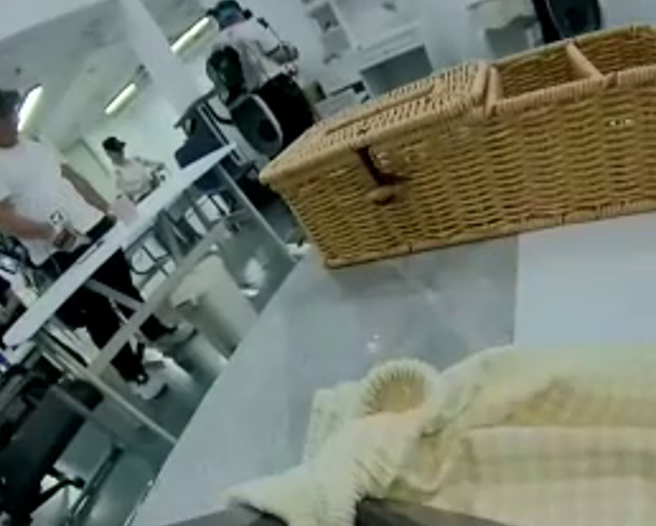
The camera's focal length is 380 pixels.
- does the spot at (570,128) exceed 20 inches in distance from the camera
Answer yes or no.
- no
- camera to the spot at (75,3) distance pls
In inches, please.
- approx. 104.3 inches
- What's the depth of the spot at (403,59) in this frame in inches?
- approx. 135.3 inches
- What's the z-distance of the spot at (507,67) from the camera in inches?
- approx. 11.3 inches
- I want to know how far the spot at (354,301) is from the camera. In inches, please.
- approx. 11.2 inches
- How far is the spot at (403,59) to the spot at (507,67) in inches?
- approx. 143.9 inches
